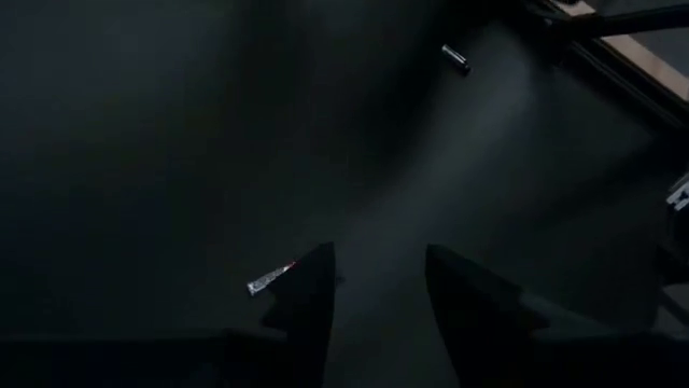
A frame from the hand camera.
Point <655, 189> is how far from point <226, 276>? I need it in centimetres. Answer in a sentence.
In the real scene, point <226, 276> and point <655, 189> are separated by 49.2 centimetres, point to point.
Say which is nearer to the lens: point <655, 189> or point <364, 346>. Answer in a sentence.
Comparing point <655, 189> and point <364, 346>, the smaller distance from the camera belongs to point <364, 346>.
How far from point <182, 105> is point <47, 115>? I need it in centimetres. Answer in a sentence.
Measured in 3D, the distance from point <47, 115> to point <182, 105> is 9.2 centimetres.
